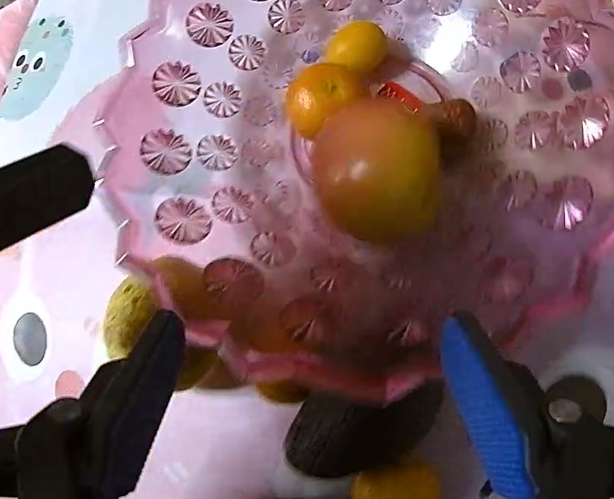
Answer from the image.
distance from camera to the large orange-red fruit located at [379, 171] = 18.1cm
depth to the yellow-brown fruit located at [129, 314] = 21.2cm
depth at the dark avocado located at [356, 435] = 18.0cm
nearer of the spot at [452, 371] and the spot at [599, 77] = the spot at [452, 371]
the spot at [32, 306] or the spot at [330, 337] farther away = the spot at [32, 306]
